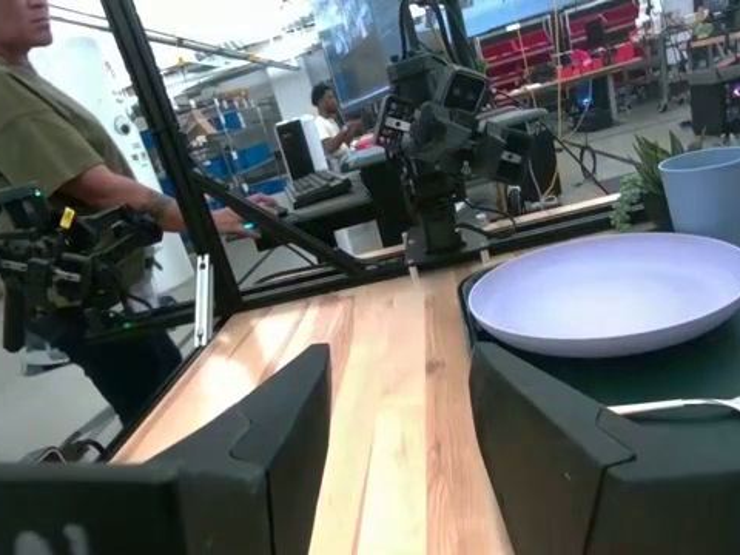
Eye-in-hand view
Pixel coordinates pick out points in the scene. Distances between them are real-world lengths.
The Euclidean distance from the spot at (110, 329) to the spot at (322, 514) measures 27.9 inches.
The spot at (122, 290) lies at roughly 36.0 inches from the camera.
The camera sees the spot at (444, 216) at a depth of 29.7 inches.
